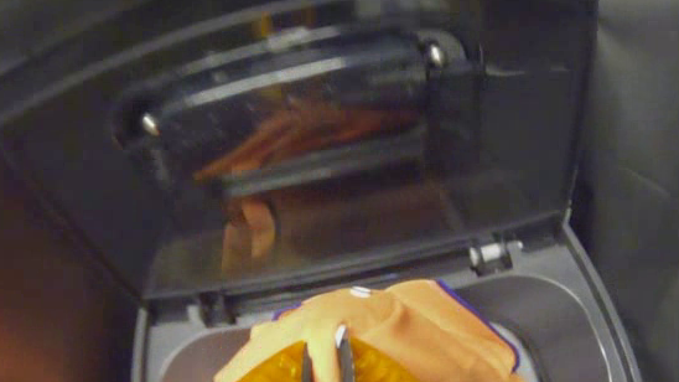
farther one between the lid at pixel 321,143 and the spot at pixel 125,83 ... lid at pixel 321,143
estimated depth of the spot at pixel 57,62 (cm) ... 47.0
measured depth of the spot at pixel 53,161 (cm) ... 20.5
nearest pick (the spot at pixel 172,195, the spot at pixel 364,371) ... spot at pixel 364,371
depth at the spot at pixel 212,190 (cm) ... 24.3
